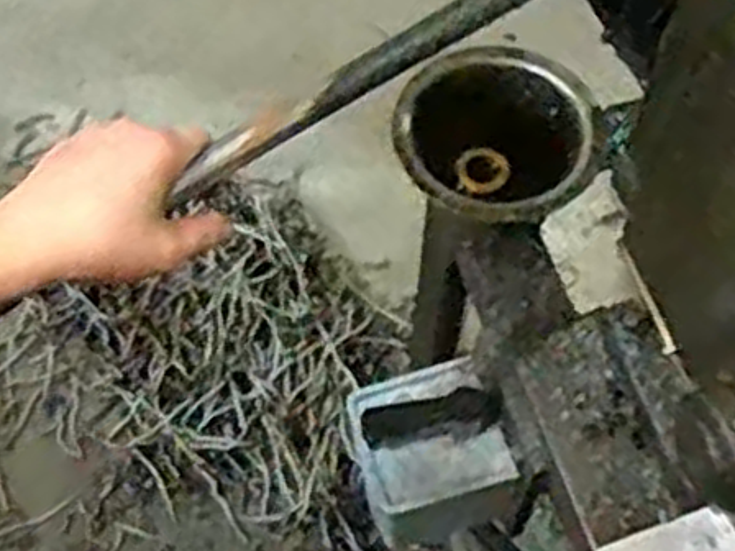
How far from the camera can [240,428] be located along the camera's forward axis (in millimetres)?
1384

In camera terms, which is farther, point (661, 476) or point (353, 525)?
point (353, 525)

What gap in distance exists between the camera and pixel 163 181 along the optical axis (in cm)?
48.7

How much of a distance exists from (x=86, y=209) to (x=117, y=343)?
1.022 m

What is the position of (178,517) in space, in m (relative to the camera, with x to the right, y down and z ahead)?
(-0.241, 0.306, 1.361)

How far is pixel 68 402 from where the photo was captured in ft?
4.713

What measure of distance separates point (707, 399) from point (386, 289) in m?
0.970

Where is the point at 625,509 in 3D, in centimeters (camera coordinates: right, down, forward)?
(15.0, 13.7, 65.2)

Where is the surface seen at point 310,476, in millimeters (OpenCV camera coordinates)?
(-73, 251, 1359)

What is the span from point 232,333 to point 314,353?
0.355 feet

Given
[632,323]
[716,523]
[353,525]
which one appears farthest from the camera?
[353,525]

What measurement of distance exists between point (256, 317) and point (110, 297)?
22.6 centimetres

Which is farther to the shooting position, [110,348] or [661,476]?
[110,348]

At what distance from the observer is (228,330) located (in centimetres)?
137.2

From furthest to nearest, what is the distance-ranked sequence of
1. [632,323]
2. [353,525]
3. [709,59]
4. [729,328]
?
[353,525]
[632,323]
[729,328]
[709,59]

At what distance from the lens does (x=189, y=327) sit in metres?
1.381

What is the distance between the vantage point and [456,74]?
28.71 inches

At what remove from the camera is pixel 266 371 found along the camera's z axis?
1.380 m

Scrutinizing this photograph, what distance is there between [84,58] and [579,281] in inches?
51.45

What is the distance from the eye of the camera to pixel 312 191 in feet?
5.454

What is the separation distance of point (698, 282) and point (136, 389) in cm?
99.7

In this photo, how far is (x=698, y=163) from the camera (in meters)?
0.519

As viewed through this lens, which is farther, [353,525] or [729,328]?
[353,525]
